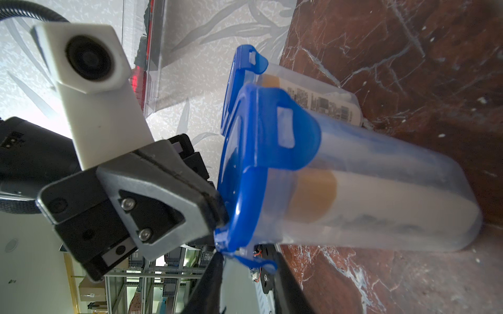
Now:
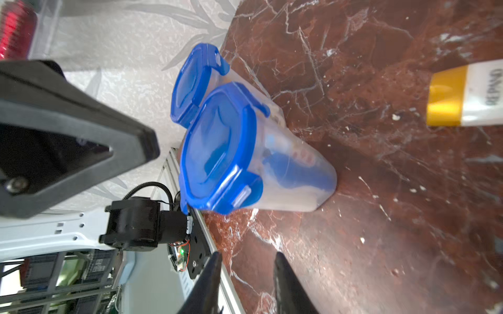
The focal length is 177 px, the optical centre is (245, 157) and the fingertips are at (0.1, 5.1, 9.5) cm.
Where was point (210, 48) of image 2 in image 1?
[244, 49]
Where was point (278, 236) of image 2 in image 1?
[359, 270]
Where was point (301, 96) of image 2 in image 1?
[384, 70]
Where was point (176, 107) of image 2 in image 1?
[223, 119]
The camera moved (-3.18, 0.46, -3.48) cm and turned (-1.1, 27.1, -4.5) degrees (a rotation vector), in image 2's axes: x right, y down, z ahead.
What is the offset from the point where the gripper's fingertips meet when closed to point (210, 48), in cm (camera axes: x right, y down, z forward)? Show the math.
Same point in image 1: (244, 49)
Lens distortion: small
Corrected for the turn = (244, 49) rotated by (1.1, -27.1, 4.5) degrees = (163, 28)
Disparity in x = 163 - 210 = -47 px
Pixels from centre = 163 - 245 = -82 px
Depth = (focal length * move right - pixels from centre * move ahead) / disparity = (177 * (-3.18) - (-82) * (-3.48)) / (-47) = (-562.86 - 285.36) / (-47) = -848.22 / (-47) = 18.0 cm
Right of the camera ~ -3.6 cm
Down from the camera ~ -10.4 cm
From the fingertips = (right, down, depth) - fingertips = (-3.6, -10.4, 18.0) - (0.1, 5.1, 9.5) = (-3.7, -15.5, 8.5) cm
Between the fingers? no
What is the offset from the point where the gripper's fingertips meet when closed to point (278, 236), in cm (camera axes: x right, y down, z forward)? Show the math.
Same point in image 1: (359, 270)
Lens distortion: small
Corrected for the turn = (359, 270) rotated by (1.1, -27.1, 4.5) degrees = (255, 254)
Disparity in x = 255 - 278 = -23 px
Pixels from centre = 255 - 245 = 10 px
Depth = (focal length * move right - pixels from centre * move ahead) / disparity = (177 * (-3.18) - 10 * (-3.48)) / (-23) = (-562.86 - (-34.8)) / (-23) = -528.06 / (-23) = 23.0 cm
Right of the camera ~ 4.2 cm
Down from the camera ~ 9.6 cm
From the fingertips = (right, down, depth) - fingertips = (4.2, 9.6, 23.0) - (0.1, 5.1, 9.5) = (4.1, 4.5, 13.5) cm
Between the fingers? no
